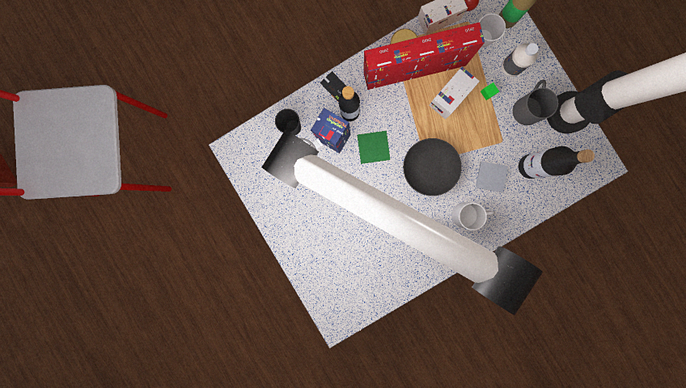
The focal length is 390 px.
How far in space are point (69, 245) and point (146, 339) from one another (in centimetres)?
63.6

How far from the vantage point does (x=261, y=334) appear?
1.992 metres

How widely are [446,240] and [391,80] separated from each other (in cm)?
68.2

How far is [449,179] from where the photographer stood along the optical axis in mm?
1195

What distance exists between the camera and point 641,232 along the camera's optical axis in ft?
6.300

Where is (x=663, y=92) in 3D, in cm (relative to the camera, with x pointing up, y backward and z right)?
(20.8, -80.3, 65.8)

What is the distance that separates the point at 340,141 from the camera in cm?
109.2

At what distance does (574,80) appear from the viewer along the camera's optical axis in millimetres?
1942

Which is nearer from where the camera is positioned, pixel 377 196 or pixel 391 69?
pixel 377 196

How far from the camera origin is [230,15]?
79.43 inches

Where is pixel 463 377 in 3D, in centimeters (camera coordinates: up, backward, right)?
(-91.1, -194.8, 60.1)

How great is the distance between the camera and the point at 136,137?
2031 millimetres

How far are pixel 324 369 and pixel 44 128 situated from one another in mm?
1645

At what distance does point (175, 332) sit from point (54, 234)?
81.7cm

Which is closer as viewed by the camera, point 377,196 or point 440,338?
point 377,196

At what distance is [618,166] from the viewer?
1.192m

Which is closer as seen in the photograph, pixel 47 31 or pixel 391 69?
pixel 391 69
